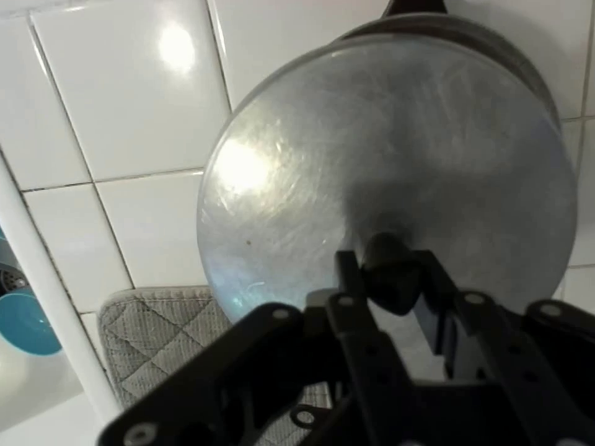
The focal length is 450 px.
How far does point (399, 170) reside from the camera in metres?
0.167

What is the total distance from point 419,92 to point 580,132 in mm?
193

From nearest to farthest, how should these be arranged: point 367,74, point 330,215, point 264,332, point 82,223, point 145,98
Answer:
1. point 264,332
2. point 367,74
3. point 330,215
4. point 145,98
5. point 82,223

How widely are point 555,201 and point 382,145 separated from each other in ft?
0.227

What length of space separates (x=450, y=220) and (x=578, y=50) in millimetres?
176

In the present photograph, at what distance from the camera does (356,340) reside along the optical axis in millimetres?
100

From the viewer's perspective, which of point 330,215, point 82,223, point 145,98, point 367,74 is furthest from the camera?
point 82,223

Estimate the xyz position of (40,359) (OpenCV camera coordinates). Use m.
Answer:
(-0.368, 0.196, 0.659)

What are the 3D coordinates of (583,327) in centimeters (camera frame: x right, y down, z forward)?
(7.0, 2.6, 11.0)

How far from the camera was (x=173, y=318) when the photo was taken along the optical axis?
37.3cm

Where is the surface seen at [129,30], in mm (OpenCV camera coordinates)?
(-104, -119, 283)

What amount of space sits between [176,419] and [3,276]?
2.064 ft

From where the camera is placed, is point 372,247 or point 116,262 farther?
point 116,262

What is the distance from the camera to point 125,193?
332 mm

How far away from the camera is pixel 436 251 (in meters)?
0.177

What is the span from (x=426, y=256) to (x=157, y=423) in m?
0.106

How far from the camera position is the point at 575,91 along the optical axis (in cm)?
27.8

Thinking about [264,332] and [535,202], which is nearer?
[264,332]

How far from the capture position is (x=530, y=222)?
0.566 ft

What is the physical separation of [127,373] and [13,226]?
0.508 ft

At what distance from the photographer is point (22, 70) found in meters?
0.299

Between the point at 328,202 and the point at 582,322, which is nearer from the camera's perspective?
the point at 582,322

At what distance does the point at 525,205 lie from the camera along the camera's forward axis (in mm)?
170
